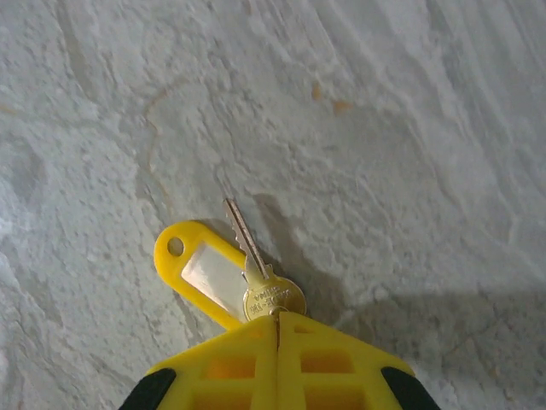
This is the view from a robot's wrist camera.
[request] Along the viewing direction, how far away is the spot at pixel x=60, y=213?
[reply] It's about 4.4in away.
[request] Length of the straight line joining the spot at pixel x=390, y=302 and the spot at pixel x=291, y=89?
[reply] It's about 2.6in.
[request] Which is closer to the camera if you compare the spot at pixel x=174, y=224 and the spot at pixel x=198, y=381?
[reply] Should be the spot at pixel x=198, y=381.
[request] What's the 3D distance the spot at pixel x=174, y=224 to the spot at pixel x=198, y=381?
[reply] That's roughly 2.1in.
